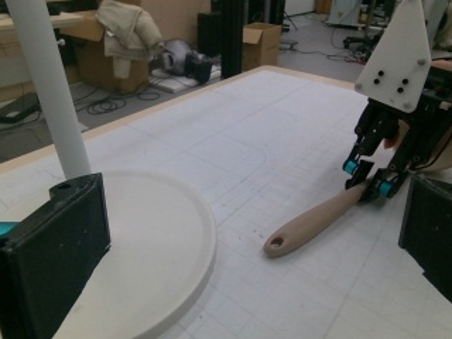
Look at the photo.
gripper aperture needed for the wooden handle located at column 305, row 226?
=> Somewhere near 2.2 cm.
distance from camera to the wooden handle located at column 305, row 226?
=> 27.3 cm.
